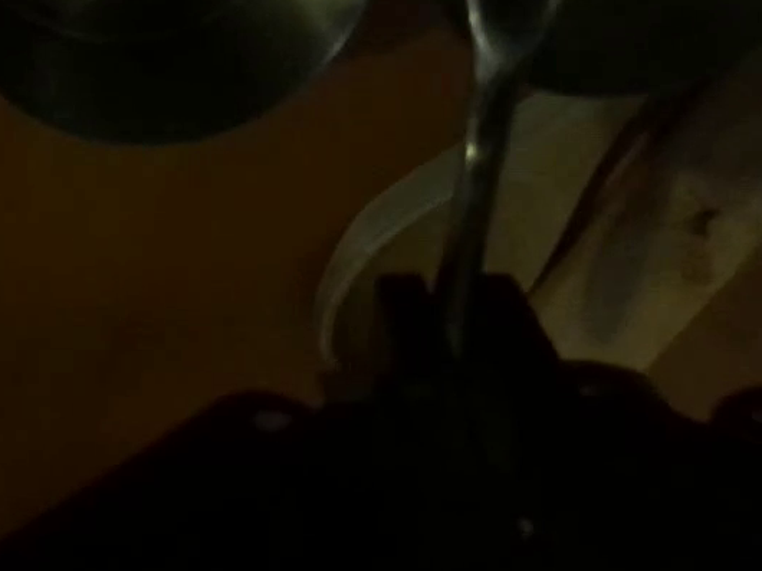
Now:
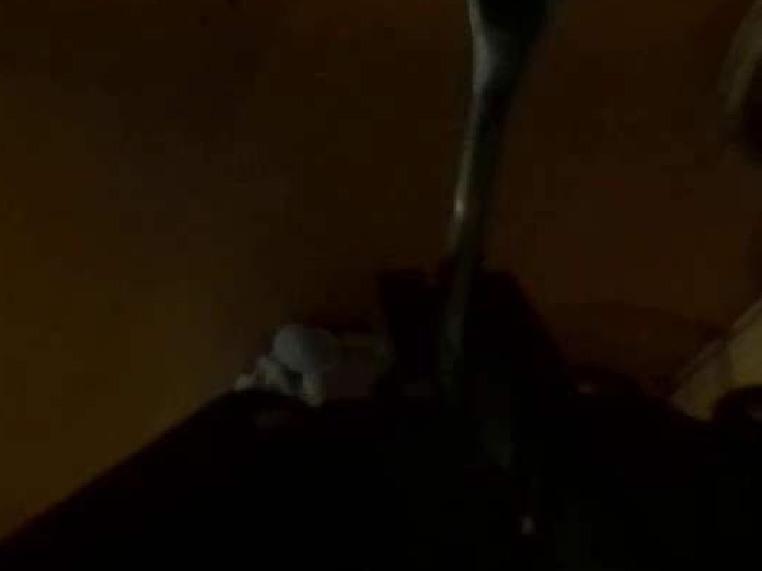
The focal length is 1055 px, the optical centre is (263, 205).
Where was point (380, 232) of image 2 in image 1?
[52, 462]
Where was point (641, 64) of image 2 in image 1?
[254, 308]
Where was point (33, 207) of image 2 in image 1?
out of view
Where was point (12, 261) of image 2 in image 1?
out of view
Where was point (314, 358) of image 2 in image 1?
hidden
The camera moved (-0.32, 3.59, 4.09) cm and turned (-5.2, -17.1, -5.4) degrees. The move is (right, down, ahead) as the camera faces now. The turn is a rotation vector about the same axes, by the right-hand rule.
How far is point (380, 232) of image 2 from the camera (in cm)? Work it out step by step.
Match in image 1: (52, 462)
Lens distortion: small
With the camera's turn undone = (52, 462) rotated by (5.2, 17.1, 5.4) degrees = (353, 353)
Shift in y = 353 - 232 = 121 px
Pixels from centre = 353 - 205 = 148 px
Depth = (focal length · move down - pixels from centre · move ahead) / shift = (1055 · 3.59 - 148 · 4.09) / 121 = (3787.45 - 605.32) / 121 = 3182.13 / 121 = 26.3 cm
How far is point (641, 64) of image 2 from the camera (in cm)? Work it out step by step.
Match in image 1: (254, 308)
Lens distortion: small
With the camera's turn undone = (254, 308) rotated by (5.2, 17.1, 5.4) degrees = (571, 228)
Shift in y = 228 - 64 = 164 px
Pixels from centre = 228 - 205 = 23 px
Depth = (focal length · move down - pixels from centre · move ahead) / shift = (1055 · 3.59 - 23 · 4.09) / 164 = (3787.45 - 94.07) / 164 = 3693.38 / 164 = 22.5 cm
